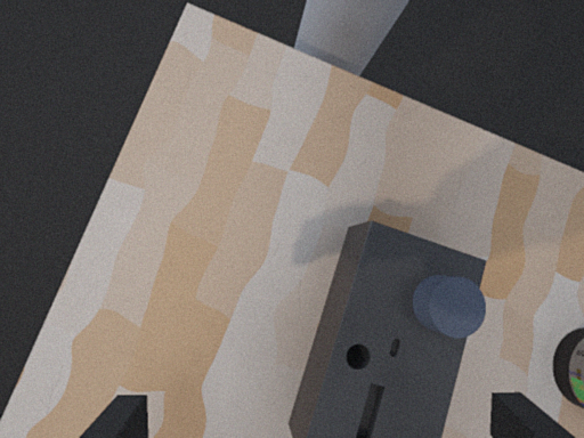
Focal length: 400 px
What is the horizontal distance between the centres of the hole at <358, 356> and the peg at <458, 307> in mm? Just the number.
57
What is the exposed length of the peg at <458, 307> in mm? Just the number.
21
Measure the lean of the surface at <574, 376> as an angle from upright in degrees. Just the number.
1
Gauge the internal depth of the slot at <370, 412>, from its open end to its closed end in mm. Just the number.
8
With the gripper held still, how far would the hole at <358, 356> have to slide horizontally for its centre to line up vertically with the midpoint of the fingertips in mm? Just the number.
41
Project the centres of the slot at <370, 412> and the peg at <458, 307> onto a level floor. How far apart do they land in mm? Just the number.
73
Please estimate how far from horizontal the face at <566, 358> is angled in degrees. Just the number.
89
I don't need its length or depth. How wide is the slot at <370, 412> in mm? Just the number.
8
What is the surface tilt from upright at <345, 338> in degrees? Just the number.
90
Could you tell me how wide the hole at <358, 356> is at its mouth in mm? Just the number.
14
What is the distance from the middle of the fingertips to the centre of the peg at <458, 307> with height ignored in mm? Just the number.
93
